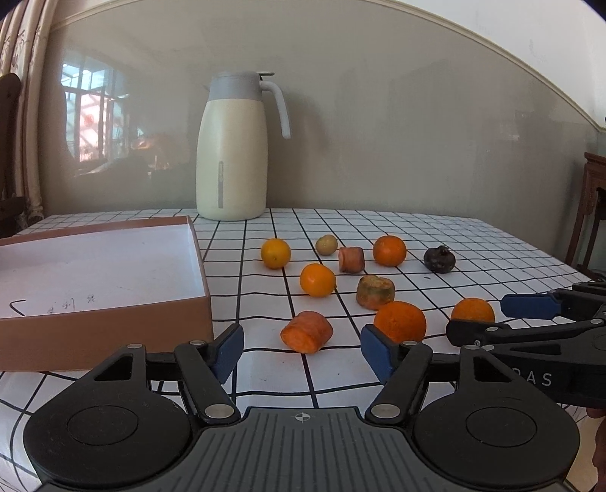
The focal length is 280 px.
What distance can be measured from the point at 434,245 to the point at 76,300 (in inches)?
19.82

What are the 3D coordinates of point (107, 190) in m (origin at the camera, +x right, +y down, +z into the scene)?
(-0.471, -0.170, 0.552)

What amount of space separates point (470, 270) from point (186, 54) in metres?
0.698

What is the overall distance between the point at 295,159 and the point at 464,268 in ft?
1.371

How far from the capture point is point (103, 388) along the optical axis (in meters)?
0.059

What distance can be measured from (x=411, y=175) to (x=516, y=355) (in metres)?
0.639

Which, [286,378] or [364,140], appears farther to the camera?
[364,140]

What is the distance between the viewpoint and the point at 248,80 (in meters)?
0.413

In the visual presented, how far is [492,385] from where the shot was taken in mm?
62

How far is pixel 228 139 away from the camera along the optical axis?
0.434 meters

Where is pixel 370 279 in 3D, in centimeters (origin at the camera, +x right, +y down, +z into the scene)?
(6.4, 1.7, 25.9)

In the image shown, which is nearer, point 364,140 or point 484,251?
point 484,251

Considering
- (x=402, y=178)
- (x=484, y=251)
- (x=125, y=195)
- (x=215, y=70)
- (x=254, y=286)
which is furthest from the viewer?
(x=402, y=178)

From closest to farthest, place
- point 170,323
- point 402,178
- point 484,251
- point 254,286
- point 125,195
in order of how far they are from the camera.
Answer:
point 170,323 → point 254,286 → point 484,251 → point 125,195 → point 402,178

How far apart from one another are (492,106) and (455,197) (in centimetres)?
32.3

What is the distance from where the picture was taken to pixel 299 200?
636 millimetres

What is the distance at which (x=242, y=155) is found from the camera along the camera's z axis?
451 mm

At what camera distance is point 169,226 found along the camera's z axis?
0.330 meters

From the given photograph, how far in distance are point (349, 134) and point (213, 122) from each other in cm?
31.5

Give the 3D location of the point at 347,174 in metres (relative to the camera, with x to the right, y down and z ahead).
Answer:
(0.106, -0.201, 0.631)

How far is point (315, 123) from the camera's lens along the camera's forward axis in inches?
22.68

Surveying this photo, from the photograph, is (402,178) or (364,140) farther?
(402,178)

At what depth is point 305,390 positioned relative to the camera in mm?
162
